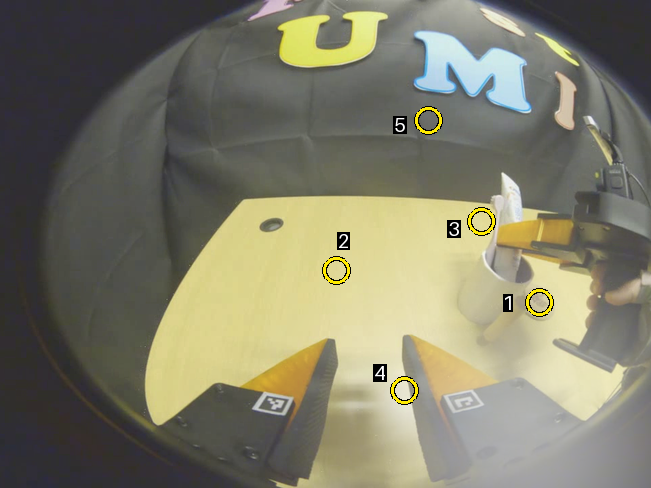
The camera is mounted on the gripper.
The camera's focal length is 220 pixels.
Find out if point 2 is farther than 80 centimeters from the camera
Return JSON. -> {"estimate": false}
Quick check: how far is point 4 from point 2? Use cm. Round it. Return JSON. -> {"estimate_cm": 26}
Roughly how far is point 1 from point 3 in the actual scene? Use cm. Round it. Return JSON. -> {"estimate_cm": 32}
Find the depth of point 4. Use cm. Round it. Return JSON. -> {"estimate_cm": 19}
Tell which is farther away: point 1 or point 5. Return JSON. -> {"estimate": "point 5"}
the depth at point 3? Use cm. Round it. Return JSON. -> {"estimate_cm": 49}
